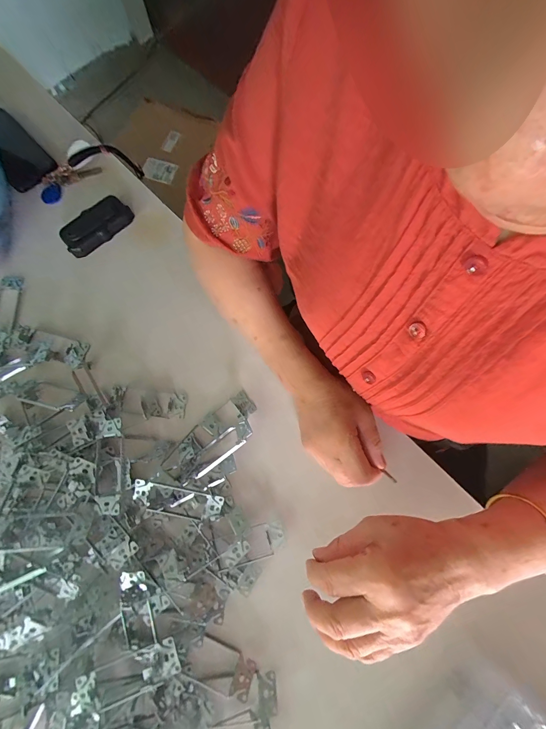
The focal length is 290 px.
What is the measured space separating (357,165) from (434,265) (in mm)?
89

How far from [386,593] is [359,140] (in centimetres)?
32.6

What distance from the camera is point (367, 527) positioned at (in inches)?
10.66

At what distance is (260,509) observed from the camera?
0.356 m

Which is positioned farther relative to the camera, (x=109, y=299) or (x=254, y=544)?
(x=109, y=299)

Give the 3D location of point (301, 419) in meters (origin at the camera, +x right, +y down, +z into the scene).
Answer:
(0.035, 0.067, 0.356)

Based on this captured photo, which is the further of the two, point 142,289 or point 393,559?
point 142,289

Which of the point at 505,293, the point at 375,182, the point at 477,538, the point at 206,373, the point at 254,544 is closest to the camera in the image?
the point at 505,293

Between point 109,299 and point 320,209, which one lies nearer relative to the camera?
point 320,209

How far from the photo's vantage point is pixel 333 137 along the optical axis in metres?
0.204

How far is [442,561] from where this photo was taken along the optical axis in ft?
0.775

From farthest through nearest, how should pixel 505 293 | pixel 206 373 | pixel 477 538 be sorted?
pixel 206 373, pixel 477 538, pixel 505 293

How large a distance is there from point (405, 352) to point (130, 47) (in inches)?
101.24

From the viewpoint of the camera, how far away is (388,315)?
0.759 ft

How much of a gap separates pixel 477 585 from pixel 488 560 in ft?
0.071

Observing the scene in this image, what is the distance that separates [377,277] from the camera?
22.1cm

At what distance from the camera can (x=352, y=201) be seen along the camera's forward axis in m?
0.215

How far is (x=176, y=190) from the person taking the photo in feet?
3.200

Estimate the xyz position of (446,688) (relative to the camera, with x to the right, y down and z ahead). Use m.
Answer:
(0.194, 0.363, 0.324)

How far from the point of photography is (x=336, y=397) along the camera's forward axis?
334 mm

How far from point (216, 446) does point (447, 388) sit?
0.923 ft

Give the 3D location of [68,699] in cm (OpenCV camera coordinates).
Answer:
(-21.4, 35.0, 30.3)
